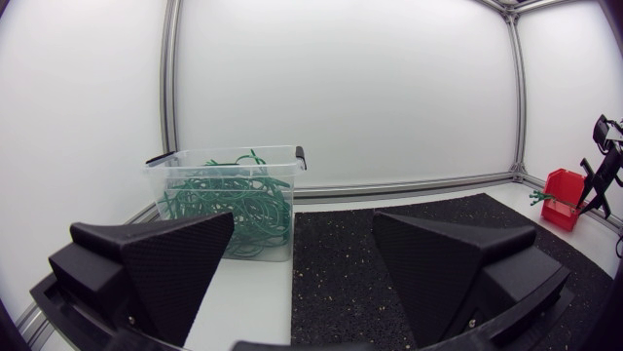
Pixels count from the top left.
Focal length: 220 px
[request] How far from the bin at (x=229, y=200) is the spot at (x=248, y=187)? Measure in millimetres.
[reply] 40 mm.
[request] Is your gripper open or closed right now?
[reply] It is open
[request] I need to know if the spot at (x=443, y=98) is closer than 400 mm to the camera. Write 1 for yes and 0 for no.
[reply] 0
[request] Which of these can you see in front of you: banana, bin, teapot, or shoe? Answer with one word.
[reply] Bin
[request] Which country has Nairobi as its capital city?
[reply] Nairobi is the capital of Kenya.
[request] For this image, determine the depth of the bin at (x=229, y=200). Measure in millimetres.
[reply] 313 mm.
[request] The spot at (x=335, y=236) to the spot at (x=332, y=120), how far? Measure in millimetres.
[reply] 325 mm.
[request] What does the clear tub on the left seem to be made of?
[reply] Transparent plastic
